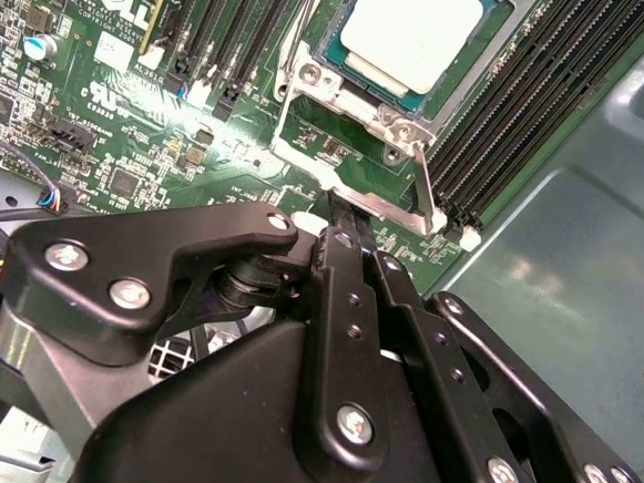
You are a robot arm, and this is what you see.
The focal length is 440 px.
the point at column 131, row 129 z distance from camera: 187 millimetres
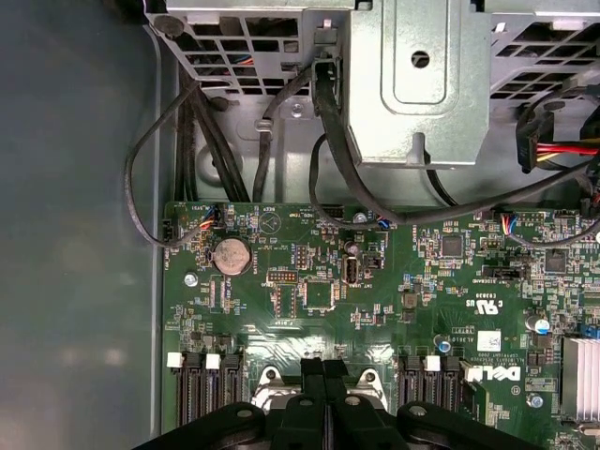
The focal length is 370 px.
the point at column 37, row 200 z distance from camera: 113 millimetres
